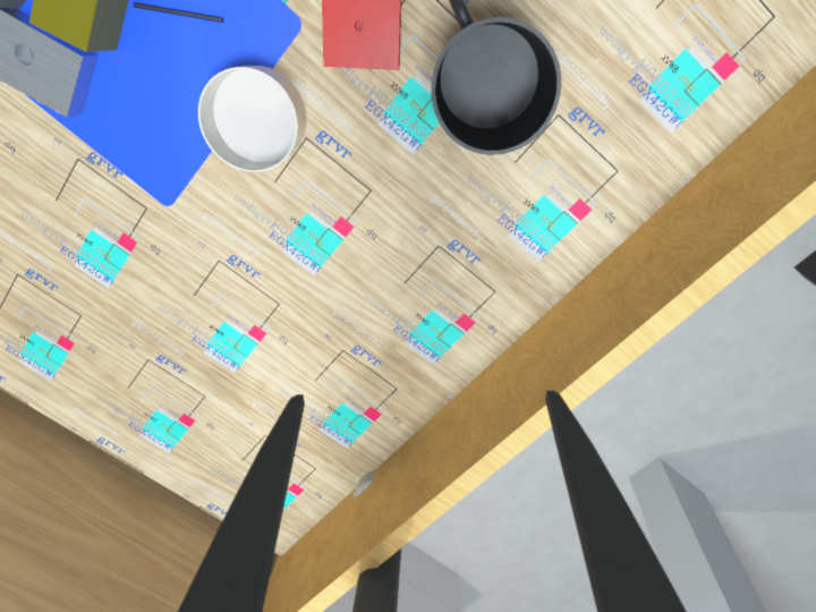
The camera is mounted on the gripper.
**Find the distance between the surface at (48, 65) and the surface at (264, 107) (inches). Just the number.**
7

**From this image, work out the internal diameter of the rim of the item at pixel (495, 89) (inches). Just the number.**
3

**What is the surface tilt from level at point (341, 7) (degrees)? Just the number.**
0

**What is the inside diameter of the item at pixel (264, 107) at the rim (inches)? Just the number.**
3

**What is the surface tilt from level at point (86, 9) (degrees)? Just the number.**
1

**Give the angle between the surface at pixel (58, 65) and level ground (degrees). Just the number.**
0

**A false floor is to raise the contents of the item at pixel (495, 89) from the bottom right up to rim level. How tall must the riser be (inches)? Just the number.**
4

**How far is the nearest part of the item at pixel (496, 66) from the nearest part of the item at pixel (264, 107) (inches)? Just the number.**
5

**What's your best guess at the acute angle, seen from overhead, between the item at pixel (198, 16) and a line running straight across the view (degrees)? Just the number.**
9

